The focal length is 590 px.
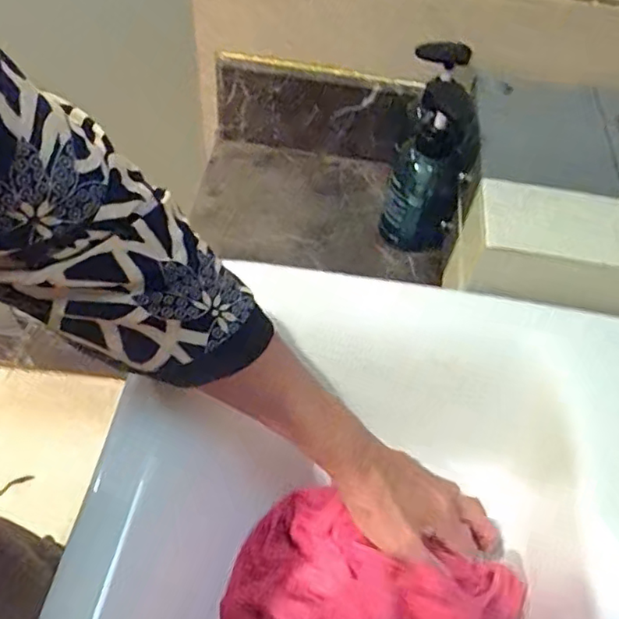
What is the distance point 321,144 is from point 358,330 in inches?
11.90

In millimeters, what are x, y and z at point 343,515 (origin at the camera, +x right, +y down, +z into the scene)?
(22, 136, 387)

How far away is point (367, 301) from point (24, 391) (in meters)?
1.08

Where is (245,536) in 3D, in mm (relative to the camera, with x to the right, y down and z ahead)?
(-44, 156, 403)

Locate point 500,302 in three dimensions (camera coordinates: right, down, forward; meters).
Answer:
(0.149, -0.005, 0.458)

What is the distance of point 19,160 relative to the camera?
23.3cm

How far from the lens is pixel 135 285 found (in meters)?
0.30

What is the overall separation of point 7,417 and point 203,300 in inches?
44.23

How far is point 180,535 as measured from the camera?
390 mm

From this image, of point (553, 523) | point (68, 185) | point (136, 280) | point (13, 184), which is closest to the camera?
point (13, 184)

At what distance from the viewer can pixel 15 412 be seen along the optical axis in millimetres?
1259

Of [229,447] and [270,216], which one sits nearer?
[229,447]

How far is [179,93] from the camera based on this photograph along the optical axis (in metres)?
0.68

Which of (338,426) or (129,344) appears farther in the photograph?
(338,426)

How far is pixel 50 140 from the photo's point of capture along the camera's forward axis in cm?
25.1

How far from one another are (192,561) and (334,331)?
0.657 feet

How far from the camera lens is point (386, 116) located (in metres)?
0.65

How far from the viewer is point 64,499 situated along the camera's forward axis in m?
1.14

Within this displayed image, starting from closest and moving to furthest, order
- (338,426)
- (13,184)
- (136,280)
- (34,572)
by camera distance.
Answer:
(13,184) < (136,280) < (338,426) < (34,572)

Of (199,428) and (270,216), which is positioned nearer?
(199,428)

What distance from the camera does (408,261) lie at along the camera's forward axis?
2.005 feet

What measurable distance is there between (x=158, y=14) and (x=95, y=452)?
0.89 metres

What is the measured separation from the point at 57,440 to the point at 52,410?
7.9 centimetres
